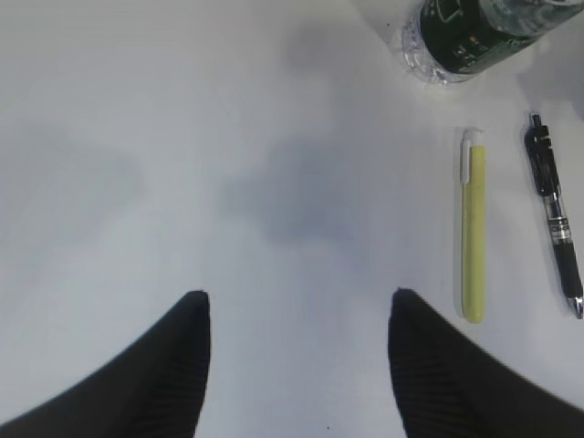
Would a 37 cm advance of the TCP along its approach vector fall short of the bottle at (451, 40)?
no
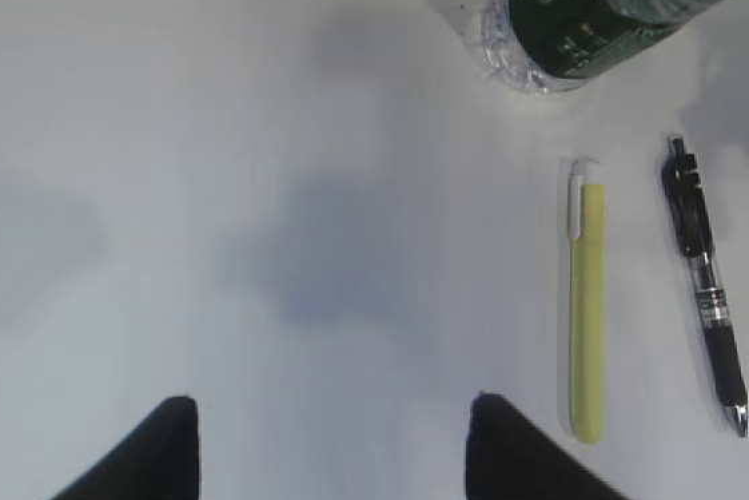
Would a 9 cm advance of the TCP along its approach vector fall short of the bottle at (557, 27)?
yes
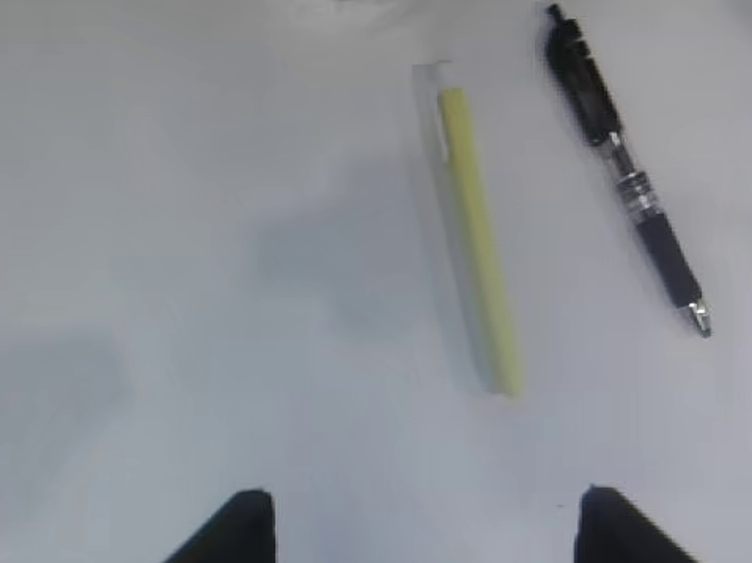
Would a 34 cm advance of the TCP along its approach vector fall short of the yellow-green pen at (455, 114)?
no
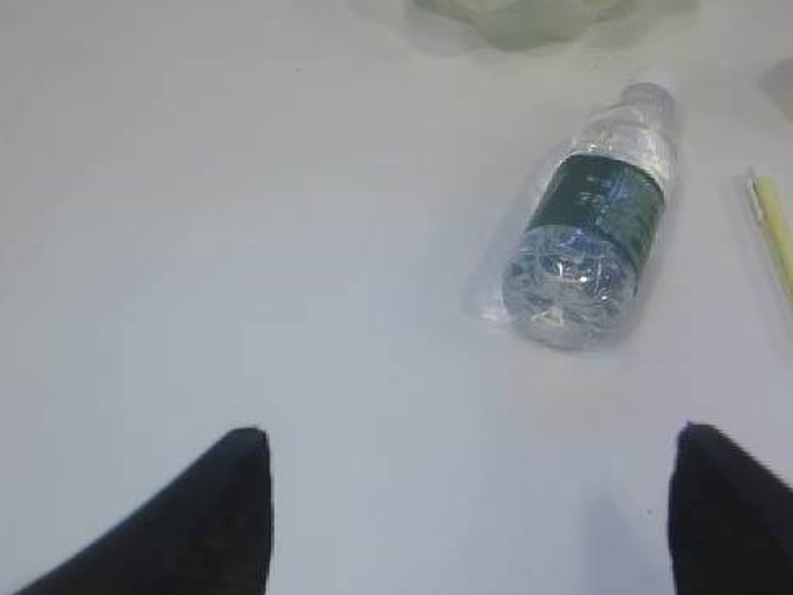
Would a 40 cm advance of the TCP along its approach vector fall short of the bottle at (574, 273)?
no
